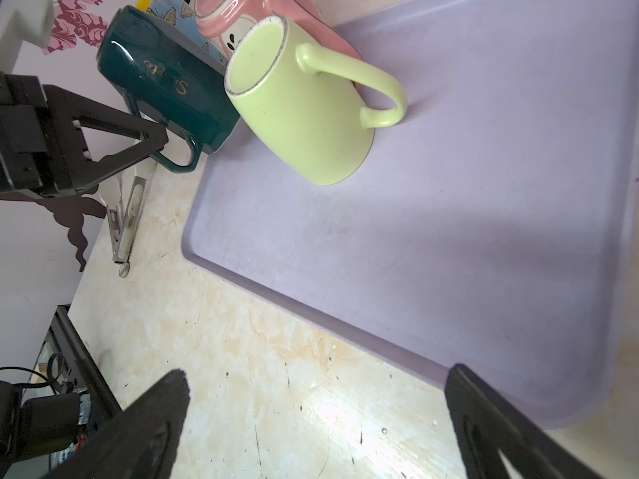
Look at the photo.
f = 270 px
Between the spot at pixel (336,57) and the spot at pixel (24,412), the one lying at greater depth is the spot at pixel (24,412).
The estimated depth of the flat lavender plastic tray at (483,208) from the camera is 17.1 cm.
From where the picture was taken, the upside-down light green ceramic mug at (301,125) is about 18.5 cm away.
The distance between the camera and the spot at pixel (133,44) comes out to 21.9 cm.
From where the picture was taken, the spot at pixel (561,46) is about 16.7 cm away.
